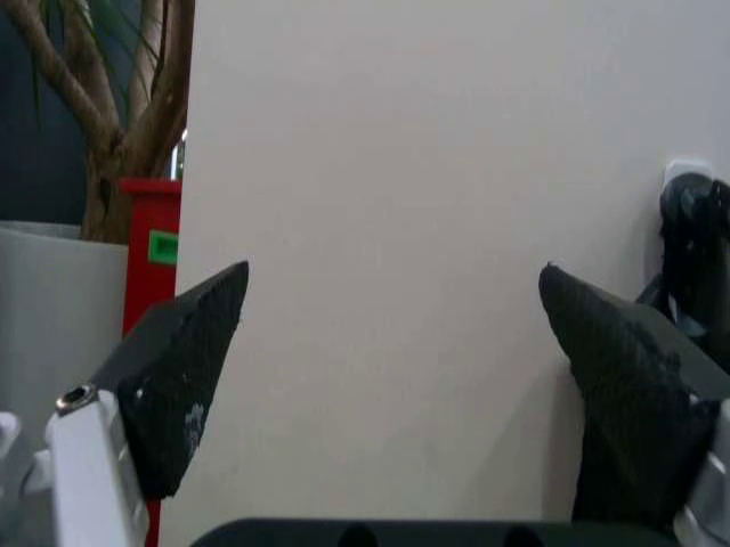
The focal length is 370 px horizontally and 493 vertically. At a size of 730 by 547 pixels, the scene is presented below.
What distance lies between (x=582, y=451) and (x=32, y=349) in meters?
0.880

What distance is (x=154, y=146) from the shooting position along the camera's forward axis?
80.6 centimetres

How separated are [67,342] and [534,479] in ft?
2.557

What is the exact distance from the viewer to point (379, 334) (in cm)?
45.3

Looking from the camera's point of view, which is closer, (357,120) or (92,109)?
(357,120)

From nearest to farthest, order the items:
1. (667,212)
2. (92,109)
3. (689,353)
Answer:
1. (689,353)
2. (667,212)
3. (92,109)

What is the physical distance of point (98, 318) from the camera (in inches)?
26.68

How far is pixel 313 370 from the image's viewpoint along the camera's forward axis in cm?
46.0

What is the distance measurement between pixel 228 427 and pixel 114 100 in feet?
2.348

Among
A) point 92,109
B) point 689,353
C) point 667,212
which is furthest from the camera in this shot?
point 92,109

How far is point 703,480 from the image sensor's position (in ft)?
0.221

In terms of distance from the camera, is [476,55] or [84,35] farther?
[84,35]

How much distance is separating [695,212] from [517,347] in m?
0.210

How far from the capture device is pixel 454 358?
44.8 centimetres

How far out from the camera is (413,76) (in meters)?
0.440

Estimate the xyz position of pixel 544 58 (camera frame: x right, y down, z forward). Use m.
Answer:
(0.214, -0.197, 0.430)

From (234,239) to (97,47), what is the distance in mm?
674

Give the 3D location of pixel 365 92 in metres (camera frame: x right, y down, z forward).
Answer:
(0.003, -0.171, 0.444)

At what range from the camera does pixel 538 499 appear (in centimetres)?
44.8

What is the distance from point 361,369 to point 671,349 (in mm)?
390

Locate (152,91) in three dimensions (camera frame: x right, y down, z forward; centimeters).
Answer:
(-47.3, -32.0, 81.8)

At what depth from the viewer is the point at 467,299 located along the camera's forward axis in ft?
1.461

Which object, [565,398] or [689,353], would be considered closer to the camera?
[689,353]
